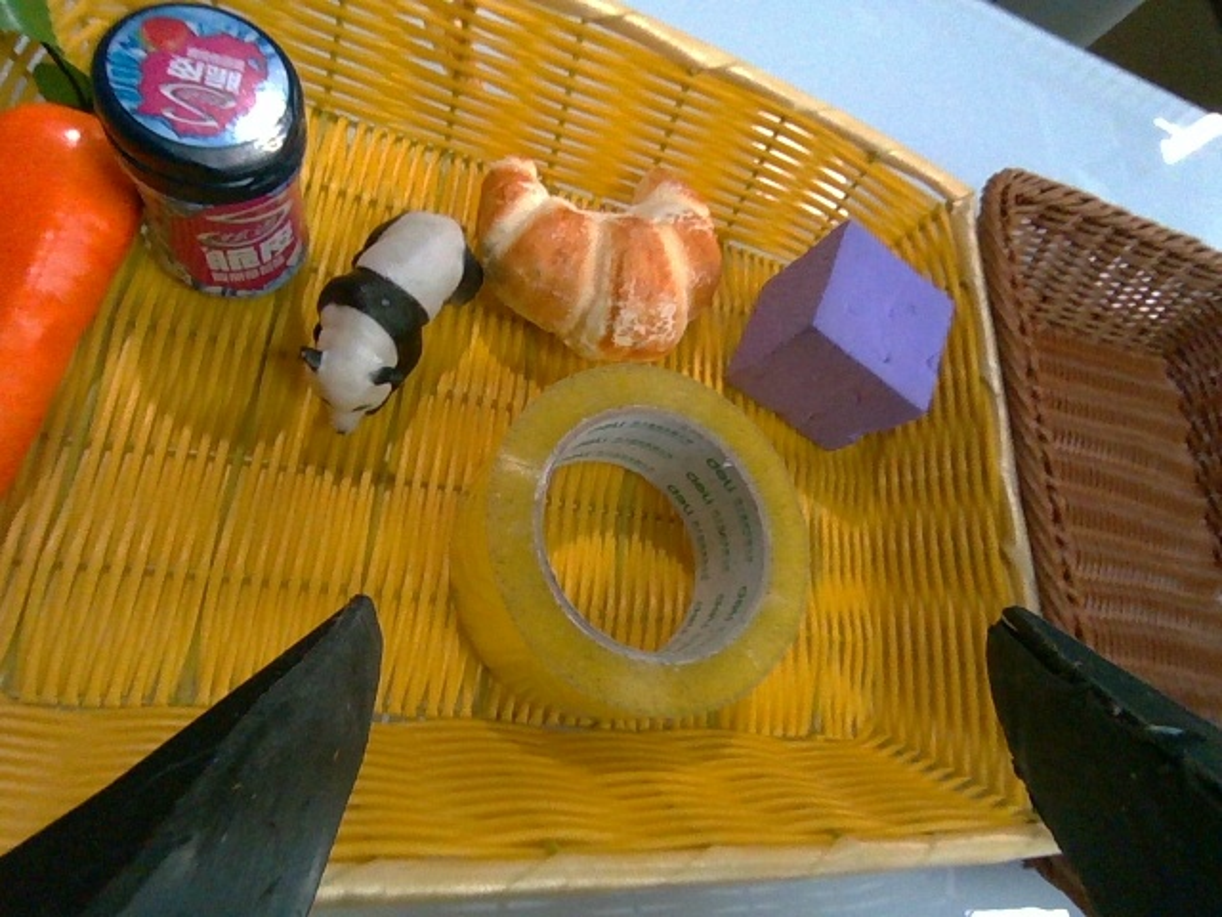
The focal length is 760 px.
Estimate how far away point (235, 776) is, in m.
0.068
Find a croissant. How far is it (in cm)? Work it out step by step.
Location: (602, 268)
Endpoints: (479, 251), (718, 277)
Apparent size = √((718 − 479)² + (277 − 251)²) = 240 px
Physical size ≈ 9.0 cm
Depth = focal length × physical size / apparent size = 760 × 9.0 / 240 = 28.5 cm
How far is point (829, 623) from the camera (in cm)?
31.1
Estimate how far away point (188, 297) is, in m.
0.247
